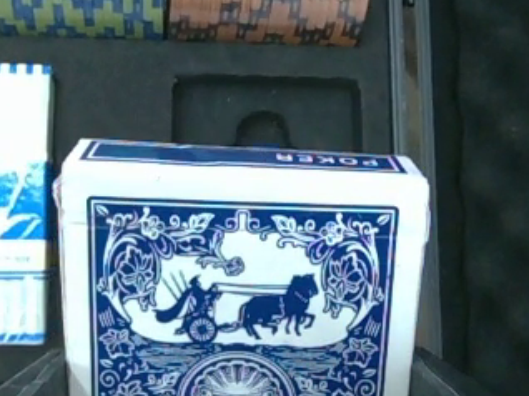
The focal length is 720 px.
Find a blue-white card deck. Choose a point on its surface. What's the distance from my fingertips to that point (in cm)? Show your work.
Where the fingertips would meet: pixel (240, 353), depth: about 14.6 cm
Blue-white card deck: pixel (242, 250), depth: about 12.8 cm
Forward = object depth - fingertip depth = 12.8 - 14.6 = -1.8 cm
Right of the fingertips: about 0.0 cm
Down from the fingertips: about -2.3 cm
Total distance = sqrt(forward^2 + right^2 + down^2) = sqrt((-1.8)^2 + 0.0^2 + (-2.3)^2) = 2.9 cm
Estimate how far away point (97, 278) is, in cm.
12.9
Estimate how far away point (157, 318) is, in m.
0.130
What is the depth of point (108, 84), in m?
0.248
